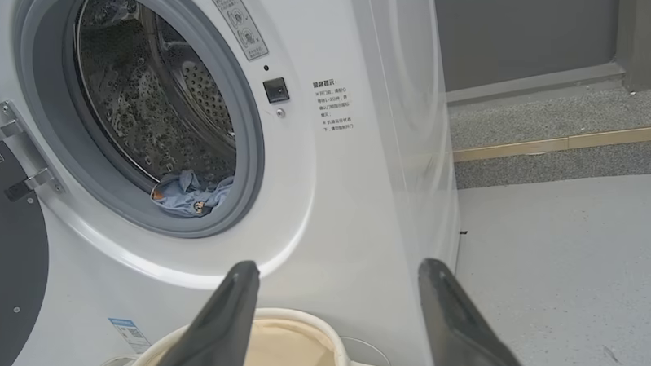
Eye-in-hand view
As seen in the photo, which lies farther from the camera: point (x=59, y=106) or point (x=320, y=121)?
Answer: point (x=59, y=106)
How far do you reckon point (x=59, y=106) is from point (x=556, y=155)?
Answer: 98.4 centimetres
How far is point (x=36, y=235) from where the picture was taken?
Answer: 56.4 centimetres
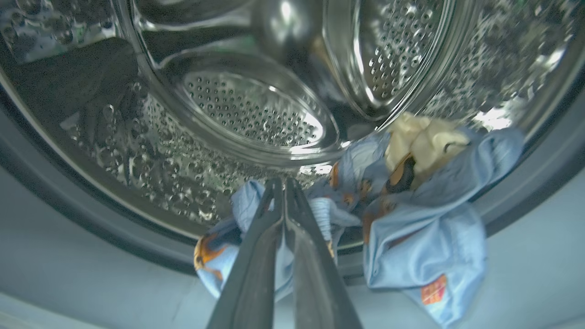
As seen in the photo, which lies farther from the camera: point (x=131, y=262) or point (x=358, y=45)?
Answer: point (x=358, y=45)
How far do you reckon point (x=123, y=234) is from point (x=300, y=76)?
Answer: 32.7 centimetres
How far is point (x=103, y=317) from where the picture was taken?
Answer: 13.7 centimetres
